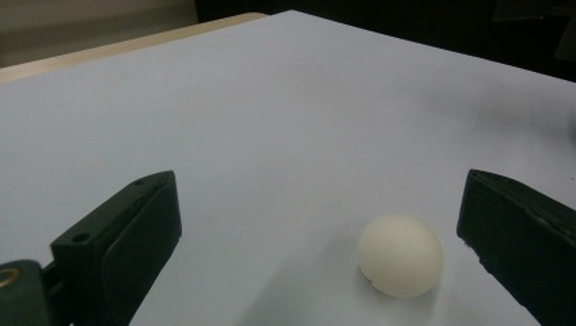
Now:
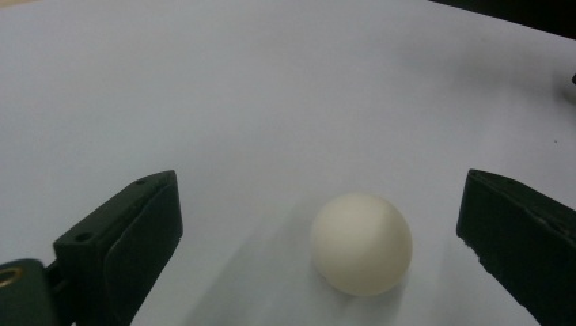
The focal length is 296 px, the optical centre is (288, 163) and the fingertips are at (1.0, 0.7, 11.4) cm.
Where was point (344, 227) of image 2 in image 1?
[387, 238]
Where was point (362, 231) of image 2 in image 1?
[401, 242]
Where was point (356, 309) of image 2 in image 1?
[397, 309]
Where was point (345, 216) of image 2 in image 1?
[387, 230]
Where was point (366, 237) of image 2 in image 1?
[405, 246]
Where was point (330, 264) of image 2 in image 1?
[376, 268]
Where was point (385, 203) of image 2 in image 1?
[419, 221]
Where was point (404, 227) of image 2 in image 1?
[435, 241]
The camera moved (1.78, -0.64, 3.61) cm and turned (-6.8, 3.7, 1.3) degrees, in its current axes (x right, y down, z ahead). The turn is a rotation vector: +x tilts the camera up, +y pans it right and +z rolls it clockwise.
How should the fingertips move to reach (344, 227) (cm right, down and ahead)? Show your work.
In image 1: (387, 238)
Lens distortion: small
Without the rotation = (387, 238) rotated by (6.8, -3.7, -1.3) degrees = (365, 199)
Parallax in y = 199 - 227 = -28 px
Pixels from centre = 199 - 163 = 36 px
Depth = (focal length * move down - pixels from centre * move ahead) / parallax = (296 * (-0.64) - 36 * 3.61) / (-28) = (-189.44 - 129.96) / (-28) = -319.4 / (-28) = 11.4 cm
Right of the camera = (x - centre x) * depth / focal length = (344 - 288) * 11.4 / 296 = 2.2 cm
Down from the camera = (y - centre y) * depth / focal length = (227 - 163) * 11.4 / 296 = 2.5 cm
Offset = (right, down, depth) - fingertips = (2.2, 2.5, 11.4) - (1.0, 0.7, 11.4) = (1.2, 1.8, 0.0) cm
Between the fingers? maybe
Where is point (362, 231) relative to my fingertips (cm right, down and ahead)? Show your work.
In image 1: (401, 242)
Lens distortion: small
Without the rotation = (401, 242) rotated by (6.8, -3.7, -1.3) degrees = (379, 202)
Parallax in y = 202 - 231 = -29 px
Pixels from centre = 202 - 163 = 39 px
Depth = (focal length * move down - pixels from centre * move ahead) / parallax = (296 * (-0.64) - 39 * 3.61) / (-29) = (-189.44 - 140.79) / (-29) = -330.23 / (-29) = 11.4 cm
Right of the camera = (x - centre x) * depth / focal length = (362 - 288) * 11.4 / 296 = 2.9 cm
Down from the camera = (y - centre y) * depth / focal length = (231 - 163) * 11.4 / 296 = 2.6 cm
Offset = (right, down, depth) - fingertips = (2.9, 2.6, 11.4) - (1.0, 0.7, 11.4) = (1.9, 1.9, 0.0) cm
Between the fingers? no
